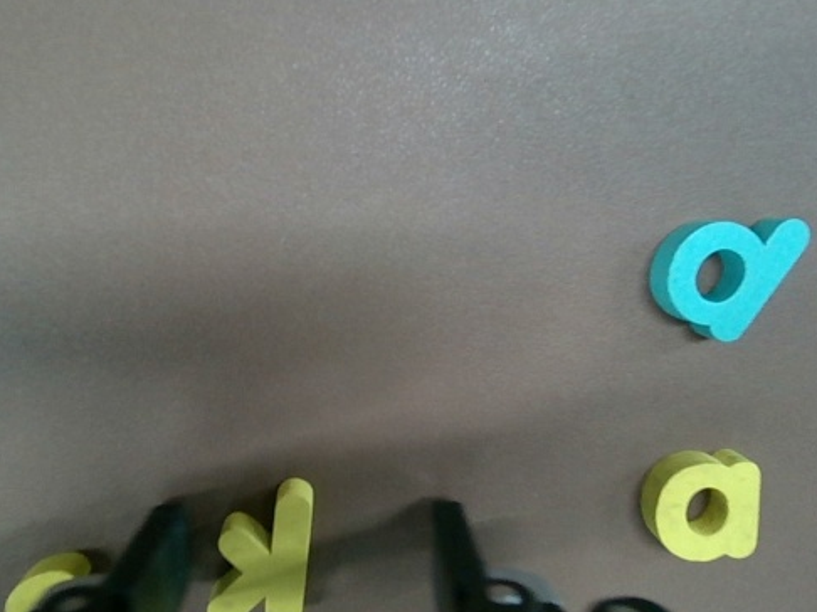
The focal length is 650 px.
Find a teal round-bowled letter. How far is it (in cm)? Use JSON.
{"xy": [723, 276], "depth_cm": 14.8}
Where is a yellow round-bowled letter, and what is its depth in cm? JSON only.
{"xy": [701, 503], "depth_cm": 15.7}
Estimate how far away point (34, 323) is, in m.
0.144
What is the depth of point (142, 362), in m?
0.146
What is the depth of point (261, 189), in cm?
14.2
